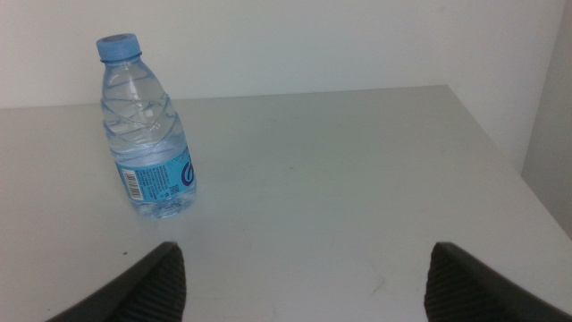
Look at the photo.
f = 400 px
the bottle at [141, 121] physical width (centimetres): 6.2
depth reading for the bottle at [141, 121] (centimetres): 33.7
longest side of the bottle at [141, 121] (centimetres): 16.5
